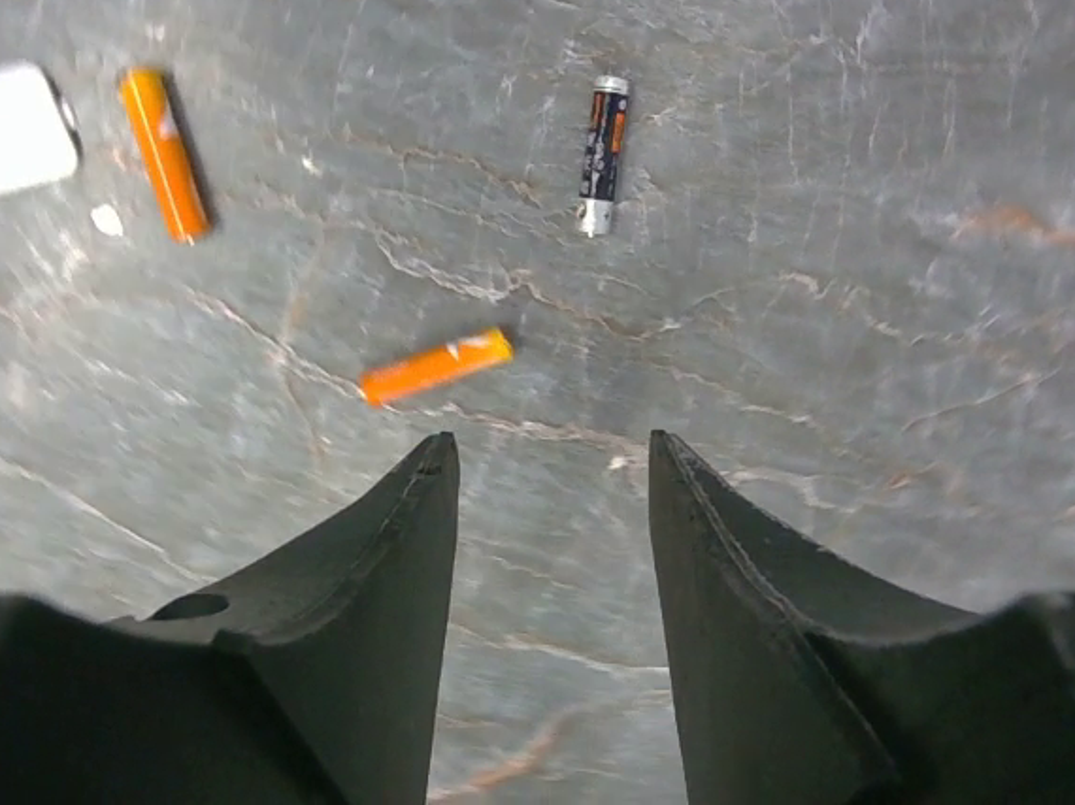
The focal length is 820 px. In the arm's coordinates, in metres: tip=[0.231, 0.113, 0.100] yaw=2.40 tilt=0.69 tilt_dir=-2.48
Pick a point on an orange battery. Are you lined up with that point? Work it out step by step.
Orange battery: pixel (483, 351)
Spot straight below the gripper: (513, 350)
Error right in the image: about -0.008 m
Error up in the image: about 0.000 m
Image right, in the arm's axes = (cos(yaw), sin(yaw)) = (cos(2.40), sin(2.40)) = (-0.737, 0.675)
Image up, in the arm's axes = (-sin(yaw), cos(yaw)) = (-0.675, -0.737)
Move = error right * image right + error up * image up = -0.008 * (-0.737, 0.675) + 0.000 * (-0.675, -0.737) = (0.006, -0.005) m
New position = tip + move = (0.231, 0.113) + (0.006, -0.005) = (0.237, 0.108) m
Length of the move = sqrt(0.006^2 + (-0.005)^2) = 0.008 m
Lined up (within 0.02 m)? 0.008 < 0.02, so yes
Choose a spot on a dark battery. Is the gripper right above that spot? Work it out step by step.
Dark battery: pixel (611, 89)
Spot straight below the gripper: (513, 350)
Error right in the image: about 0.027 m
Error up in the image: about 0.072 m
Image right, in the arm's axes = (cos(yaw), sin(yaw)) = (cos(2.40), sin(2.40)) = (-0.737, 0.675)
Image up, in the arm's axes = (-sin(yaw), cos(yaw)) = (-0.675, -0.737)
Move = error right * image right + error up * image up = 0.027 * (-0.737, 0.675) + 0.072 * (-0.675, -0.737) = (-0.068, -0.035) m
New position = tip + move = (0.231, 0.113) + (-0.068, -0.035) = (0.163, 0.078) m
Length of the move = sqrt((-0.068)^2 + (-0.035)^2) = 0.076 m
Lined up (within 0.02 m)? 0.076 >= 0.02, so no
